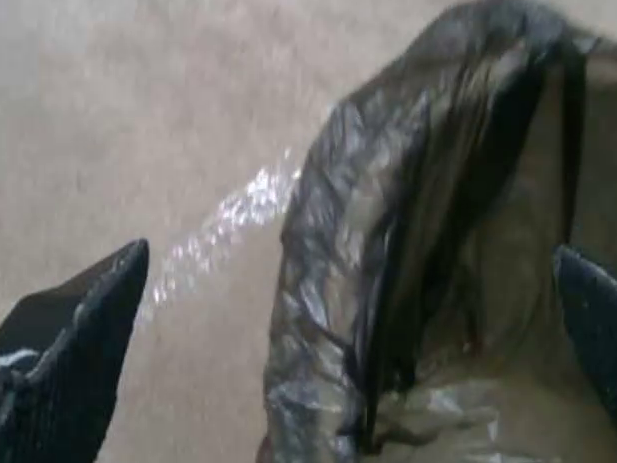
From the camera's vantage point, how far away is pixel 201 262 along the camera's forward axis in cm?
44.5

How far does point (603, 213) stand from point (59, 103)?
495 millimetres

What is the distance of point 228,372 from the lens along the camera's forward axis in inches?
15.69

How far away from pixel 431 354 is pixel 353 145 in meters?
0.197

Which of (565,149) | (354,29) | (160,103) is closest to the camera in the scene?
(565,149)

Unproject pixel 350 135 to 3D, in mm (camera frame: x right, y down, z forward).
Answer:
(17, -29, 205)

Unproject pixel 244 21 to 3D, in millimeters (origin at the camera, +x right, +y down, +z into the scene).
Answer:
(-77, -189, 597)

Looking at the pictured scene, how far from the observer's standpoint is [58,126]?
0.496 metres

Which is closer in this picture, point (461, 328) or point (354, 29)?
point (461, 328)

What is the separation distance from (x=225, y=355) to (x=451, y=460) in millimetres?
187

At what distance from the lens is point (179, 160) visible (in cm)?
49.3

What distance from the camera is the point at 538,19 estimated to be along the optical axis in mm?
213

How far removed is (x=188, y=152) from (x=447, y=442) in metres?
0.318

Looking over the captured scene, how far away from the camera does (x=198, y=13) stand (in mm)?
594

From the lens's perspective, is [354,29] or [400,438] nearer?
[400,438]

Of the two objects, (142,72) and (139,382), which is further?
(142,72)

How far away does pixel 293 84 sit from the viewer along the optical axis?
1.829ft

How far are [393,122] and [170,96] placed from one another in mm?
382

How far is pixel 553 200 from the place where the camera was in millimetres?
258

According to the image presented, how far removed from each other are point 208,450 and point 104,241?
18.0 centimetres

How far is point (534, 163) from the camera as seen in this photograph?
0.812ft

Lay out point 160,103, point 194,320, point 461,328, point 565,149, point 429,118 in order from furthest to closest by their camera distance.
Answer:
1. point 160,103
2. point 194,320
3. point 461,328
4. point 565,149
5. point 429,118

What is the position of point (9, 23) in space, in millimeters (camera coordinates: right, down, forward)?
(-343, -179, 555)
